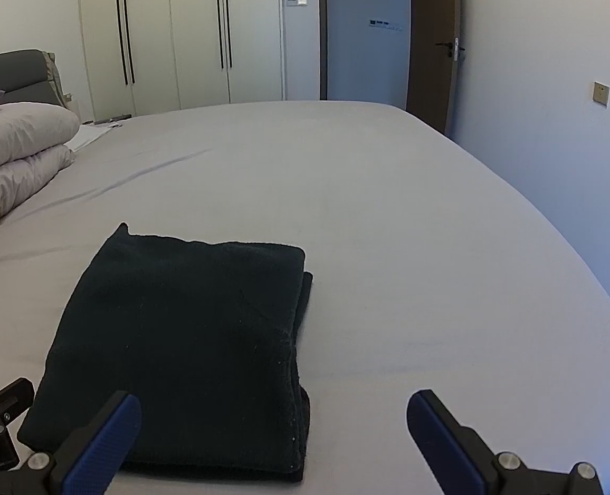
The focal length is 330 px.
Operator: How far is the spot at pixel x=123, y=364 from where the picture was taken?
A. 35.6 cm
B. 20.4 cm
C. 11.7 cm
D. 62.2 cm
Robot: B.
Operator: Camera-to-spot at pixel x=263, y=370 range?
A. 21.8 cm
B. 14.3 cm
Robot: A.
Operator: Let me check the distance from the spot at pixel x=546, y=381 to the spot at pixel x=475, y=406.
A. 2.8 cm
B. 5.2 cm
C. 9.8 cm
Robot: C.
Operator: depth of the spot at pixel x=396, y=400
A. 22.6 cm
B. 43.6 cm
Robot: A.
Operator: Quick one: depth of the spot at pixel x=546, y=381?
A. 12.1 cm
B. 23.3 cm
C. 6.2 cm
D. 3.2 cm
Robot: B.
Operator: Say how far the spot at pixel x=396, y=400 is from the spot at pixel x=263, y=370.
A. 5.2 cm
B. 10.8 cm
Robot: B.
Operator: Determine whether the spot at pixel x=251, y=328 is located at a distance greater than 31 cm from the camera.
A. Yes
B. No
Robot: B.
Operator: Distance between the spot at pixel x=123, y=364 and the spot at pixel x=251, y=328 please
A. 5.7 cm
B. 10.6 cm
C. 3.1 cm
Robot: B.
